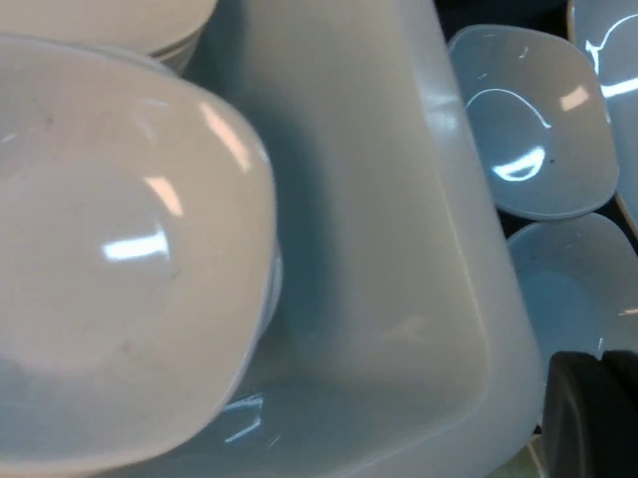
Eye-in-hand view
- deeper of pixel (87,391) and pixel (321,257): Pixel (321,257).
- lens-to-pixel (375,23) distance: 20.0 centimeters.
- range to pixel (587,69): 39.0 centimeters.
- greater camera distance (pixel (325,362), pixel (216,234)): Pixel (325,362).
- d(pixel (325,362), pixel (587,69)): 26.9 centimeters.
- viewer distance to pixel (339,26): 21.3 centimeters.
